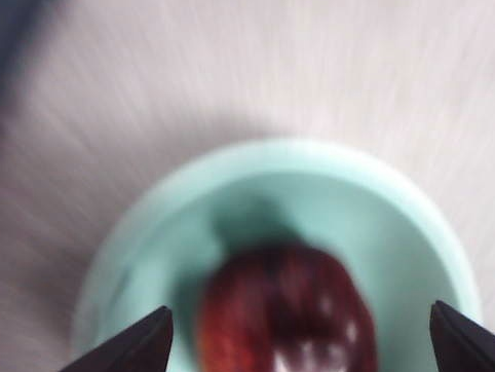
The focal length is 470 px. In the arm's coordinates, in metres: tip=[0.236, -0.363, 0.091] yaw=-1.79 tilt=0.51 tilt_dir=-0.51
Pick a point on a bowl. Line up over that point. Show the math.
Bowl: pixel (249, 193)
Where the gripper would land: (296, 309)
Error right in the picture ≈ -0.013 m
Error up in the picture ≈ 0.042 m
Picture right, in the arm's axes = (cos(yaw), sin(yaw)) = (cos(-1.79), sin(-1.79)) = (-0.217, -0.976)
Picture up, in the arm's axes = (-sin(yaw), cos(yaw)) = (0.976, -0.217)
Move = error right · picture right + error up · picture up = -0.013 · (-0.217, -0.976) + 0.042 · (0.976, -0.217) = (0.044, 0.004) m
New position = tip + move = (0.236, -0.363) + (0.044, 0.004) = (0.280, -0.359) m
Distance to move = √(0.044² + 0.004²) = 0.044 m
Lined up before moving (within 0.02 m)? 0.044 ≥ 0.02, so no
